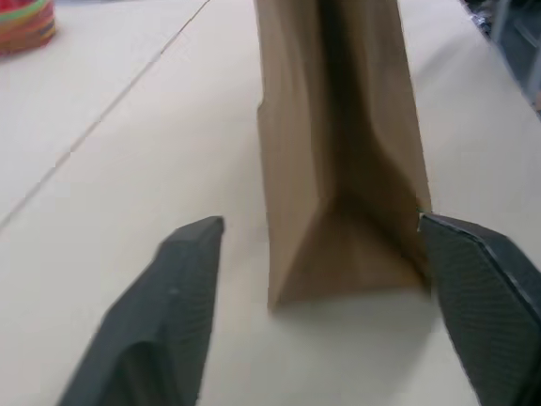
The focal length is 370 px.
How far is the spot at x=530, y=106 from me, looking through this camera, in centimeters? 30.5 cm
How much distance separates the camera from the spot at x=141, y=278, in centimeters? 6.9 cm
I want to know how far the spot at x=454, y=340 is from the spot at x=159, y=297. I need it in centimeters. 6.7 cm
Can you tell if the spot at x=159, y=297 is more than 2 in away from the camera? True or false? True
